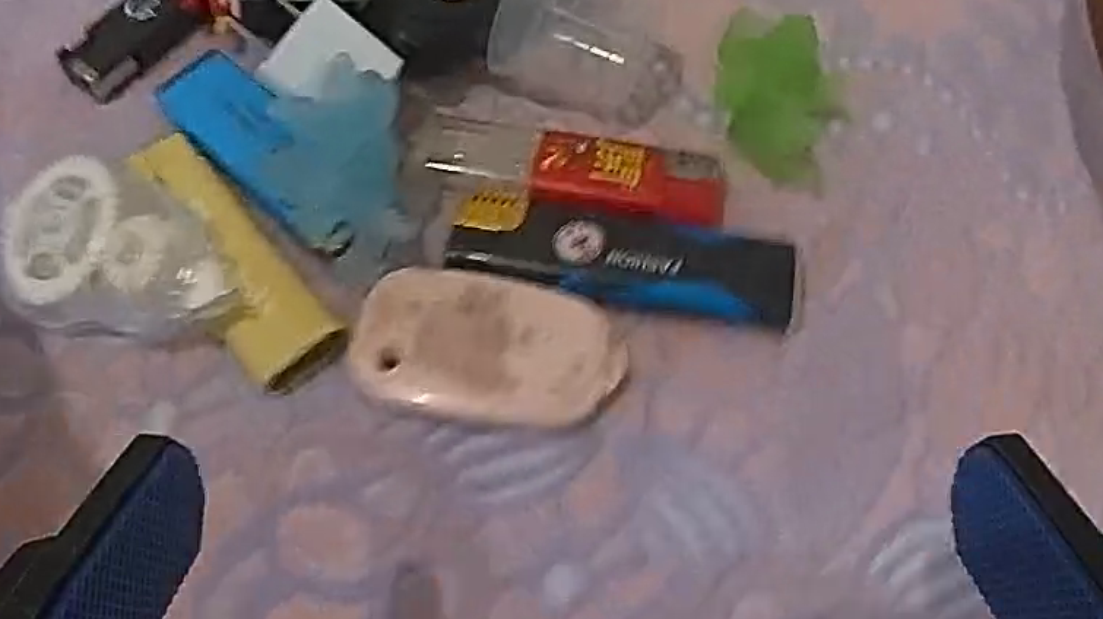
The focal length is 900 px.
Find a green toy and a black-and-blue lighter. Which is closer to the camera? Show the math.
Green toy: at (780, 86), depth ≈ 22.9 cm
Black-and-blue lighter: at (634, 272), depth ≈ 20.1 cm
Comparison: 20.1 < 22.9
Closer to the camera: black-and-blue lighter
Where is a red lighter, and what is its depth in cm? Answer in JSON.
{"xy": [627, 177], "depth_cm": 21.7}
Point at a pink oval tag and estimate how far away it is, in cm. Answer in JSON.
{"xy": [488, 356], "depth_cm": 18.8}
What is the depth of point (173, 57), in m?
0.26
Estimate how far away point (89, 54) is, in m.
0.24
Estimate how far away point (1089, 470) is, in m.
0.18
